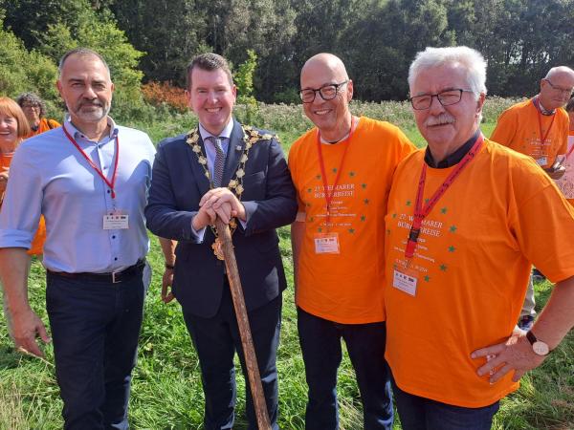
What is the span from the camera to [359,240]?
232 cm

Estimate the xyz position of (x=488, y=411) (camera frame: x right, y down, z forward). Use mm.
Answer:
(857, 836, 1842)

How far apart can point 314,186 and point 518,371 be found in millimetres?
1317

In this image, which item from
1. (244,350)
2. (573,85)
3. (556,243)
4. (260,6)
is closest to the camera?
(556,243)

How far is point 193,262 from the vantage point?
7.93 feet

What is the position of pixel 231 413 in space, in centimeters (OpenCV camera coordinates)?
(-35, 127, 277)

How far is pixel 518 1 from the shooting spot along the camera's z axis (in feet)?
144

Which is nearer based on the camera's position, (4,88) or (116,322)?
(116,322)

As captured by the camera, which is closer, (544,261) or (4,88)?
(544,261)

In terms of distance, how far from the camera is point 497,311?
175 centimetres

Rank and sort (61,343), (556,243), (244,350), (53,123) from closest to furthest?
(556,243), (244,350), (61,343), (53,123)

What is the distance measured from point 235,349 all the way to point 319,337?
598mm

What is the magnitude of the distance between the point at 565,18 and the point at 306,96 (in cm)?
5112

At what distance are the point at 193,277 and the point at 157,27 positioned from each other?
3647 cm

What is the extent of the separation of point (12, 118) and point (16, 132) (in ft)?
0.44

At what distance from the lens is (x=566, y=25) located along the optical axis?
42.0 m

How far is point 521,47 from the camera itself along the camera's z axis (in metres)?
44.7

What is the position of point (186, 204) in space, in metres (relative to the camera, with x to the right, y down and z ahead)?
(-0.56, -0.06, 2.40)

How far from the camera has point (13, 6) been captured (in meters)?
27.7

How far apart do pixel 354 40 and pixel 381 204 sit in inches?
1734

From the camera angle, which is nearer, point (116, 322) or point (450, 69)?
point (450, 69)

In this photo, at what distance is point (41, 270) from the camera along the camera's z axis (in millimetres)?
5055

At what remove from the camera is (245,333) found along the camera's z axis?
200 centimetres
